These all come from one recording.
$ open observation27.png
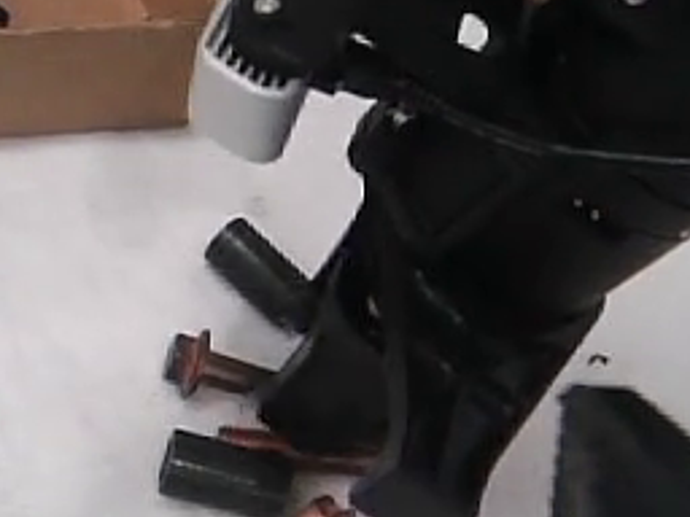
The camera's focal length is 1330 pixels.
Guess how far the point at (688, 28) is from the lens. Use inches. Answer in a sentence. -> The point at (688, 28) has a depth from the camera of 9.5 inches.
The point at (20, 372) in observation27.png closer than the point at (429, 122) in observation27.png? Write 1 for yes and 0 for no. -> 0
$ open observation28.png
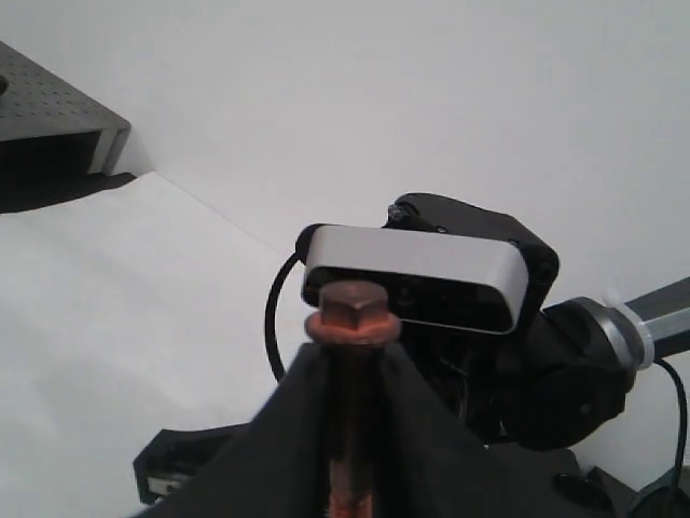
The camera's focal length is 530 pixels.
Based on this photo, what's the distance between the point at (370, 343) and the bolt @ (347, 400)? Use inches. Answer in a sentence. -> The actual distance between the point at (370, 343) and the bolt @ (347, 400) is close to 0.5 inches.
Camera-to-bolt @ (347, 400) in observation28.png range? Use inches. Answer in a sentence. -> Measured from the camera, the bolt @ (347, 400) in observation28.png is 4.1 inches away.
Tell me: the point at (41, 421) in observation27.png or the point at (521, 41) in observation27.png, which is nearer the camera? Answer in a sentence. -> Measured from the camera, the closer of the point at (41, 421) in observation27.png and the point at (521, 41) in observation27.png is the point at (521, 41) in observation27.png.
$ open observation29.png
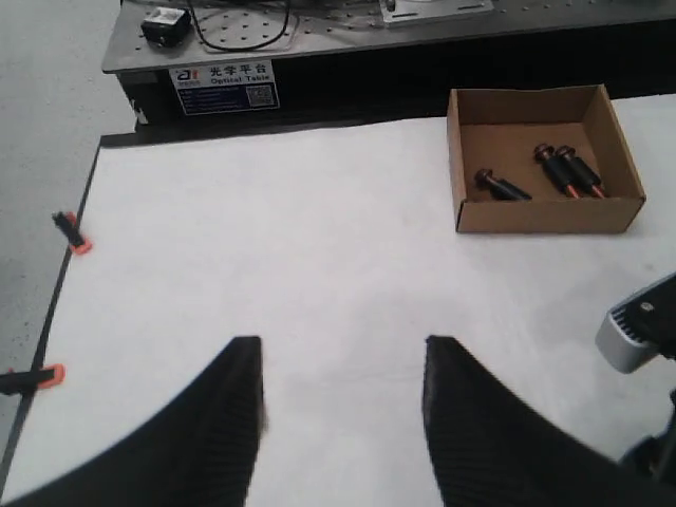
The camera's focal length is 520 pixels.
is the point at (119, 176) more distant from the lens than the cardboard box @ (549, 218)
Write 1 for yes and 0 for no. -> 1
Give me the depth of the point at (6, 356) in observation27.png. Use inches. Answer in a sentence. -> The estimated depth of the point at (6, 356) in observation27.png from the camera is 15.1 inches.
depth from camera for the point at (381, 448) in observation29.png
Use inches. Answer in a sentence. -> The point at (381, 448) in observation29.png has a depth from the camera of 15.4 inches.
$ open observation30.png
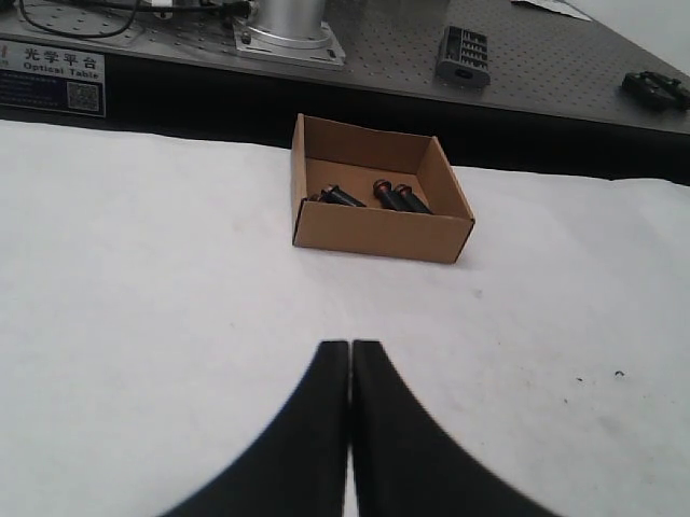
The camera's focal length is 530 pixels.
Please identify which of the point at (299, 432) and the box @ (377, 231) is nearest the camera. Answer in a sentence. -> Checking the point at (299, 432) against the box @ (377, 231), the one with less depth is the point at (299, 432).
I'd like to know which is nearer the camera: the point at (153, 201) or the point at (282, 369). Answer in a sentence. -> Looking at the point at (153, 201) and the point at (282, 369), the camera sits closer to the point at (282, 369).
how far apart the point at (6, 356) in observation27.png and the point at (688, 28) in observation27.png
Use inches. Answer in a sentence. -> A straight line from the point at (6, 356) in observation27.png to the point at (688, 28) in observation27.png would be 8.8 inches long.
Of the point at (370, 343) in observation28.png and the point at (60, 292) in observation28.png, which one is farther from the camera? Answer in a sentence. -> Of the pair the point at (60, 292) in observation28.png and the point at (370, 343) in observation28.png, the one farther out is the point at (60, 292) in observation28.png.
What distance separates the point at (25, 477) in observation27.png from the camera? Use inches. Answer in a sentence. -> The depth of the point at (25, 477) in observation27.png is 14.3 inches.
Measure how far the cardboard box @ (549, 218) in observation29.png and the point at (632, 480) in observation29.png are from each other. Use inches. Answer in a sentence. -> Going straight from the cardboard box @ (549, 218) in observation29.png to the point at (632, 480) in observation29.png covers 17.0 inches.
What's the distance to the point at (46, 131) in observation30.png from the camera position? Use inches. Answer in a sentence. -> Looking through the camera, the point at (46, 131) in observation30.png is about 19.9 inches away.
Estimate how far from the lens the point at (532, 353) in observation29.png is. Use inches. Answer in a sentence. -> The point at (532, 353) in observation29.png has a depth from the camera of 16.7 inches.
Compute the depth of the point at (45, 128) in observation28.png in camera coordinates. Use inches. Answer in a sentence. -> The range from the camera to the point at (45, 128) in observation28.png is 25.5 inches.
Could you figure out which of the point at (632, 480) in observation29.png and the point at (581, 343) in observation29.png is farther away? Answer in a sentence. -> As for the point at (632, 480) in observation29.png and the point at (581, 343) in observation29.png, the farther away is the point at (581, 343) in observation29.png.
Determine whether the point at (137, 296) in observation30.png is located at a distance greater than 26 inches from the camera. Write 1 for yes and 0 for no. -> 0
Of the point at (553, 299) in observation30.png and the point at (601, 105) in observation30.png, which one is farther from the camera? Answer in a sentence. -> Of the point at (601, 105) in observation30.png and the point at (553, 299) in observation30.png, the more distant from the viewpoint is the point at (601, 105) in observation30.png.
